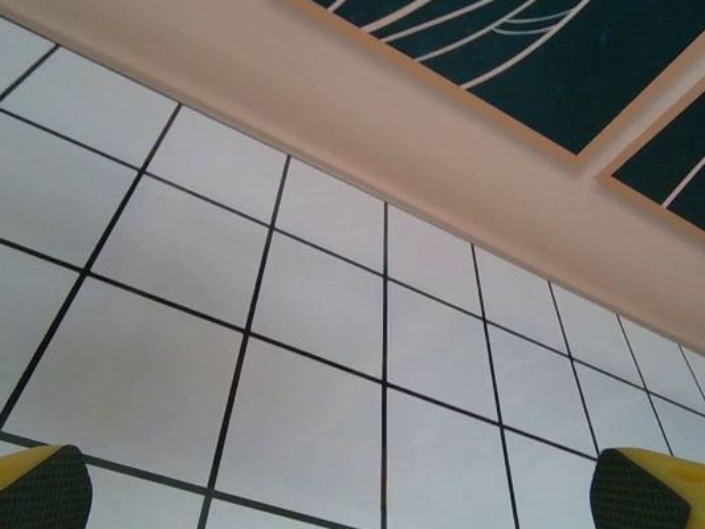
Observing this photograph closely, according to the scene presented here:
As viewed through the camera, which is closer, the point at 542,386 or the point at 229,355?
the point at 229,355

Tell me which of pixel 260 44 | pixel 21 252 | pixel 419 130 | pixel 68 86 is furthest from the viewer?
pixel 419 130

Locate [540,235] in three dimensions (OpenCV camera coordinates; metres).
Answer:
(0.196, -0.030, 0.557)

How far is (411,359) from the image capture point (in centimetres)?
38.0

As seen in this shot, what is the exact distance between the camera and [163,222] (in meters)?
0.345

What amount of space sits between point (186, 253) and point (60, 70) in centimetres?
18.5

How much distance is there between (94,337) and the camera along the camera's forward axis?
0.889 feet

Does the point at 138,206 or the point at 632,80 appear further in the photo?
the point at 632,80

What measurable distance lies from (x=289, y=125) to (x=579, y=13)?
250 mm

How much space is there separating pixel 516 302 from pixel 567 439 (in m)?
0.134

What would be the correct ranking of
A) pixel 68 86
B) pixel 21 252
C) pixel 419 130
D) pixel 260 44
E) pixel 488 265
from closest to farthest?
pixel 21 252 < pixel 68 86 < pixel 260 44 < pixel 419 130 < pixel 488 265

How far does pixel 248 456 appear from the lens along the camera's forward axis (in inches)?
10.69

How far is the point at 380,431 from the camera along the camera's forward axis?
1.069 feet

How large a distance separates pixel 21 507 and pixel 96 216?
278 mm

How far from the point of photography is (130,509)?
0.748 feet

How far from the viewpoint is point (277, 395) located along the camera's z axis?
0.999 ft

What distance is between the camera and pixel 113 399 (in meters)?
0.255

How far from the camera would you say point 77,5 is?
16.27 inches

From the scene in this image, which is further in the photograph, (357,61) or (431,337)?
(357,61)

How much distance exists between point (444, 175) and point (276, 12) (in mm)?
211

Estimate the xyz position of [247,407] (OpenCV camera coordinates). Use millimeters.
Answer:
(-59, 80, 290)

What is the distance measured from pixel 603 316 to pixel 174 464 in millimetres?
480

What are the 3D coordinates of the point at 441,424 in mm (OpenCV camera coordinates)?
(61, 109, 355)
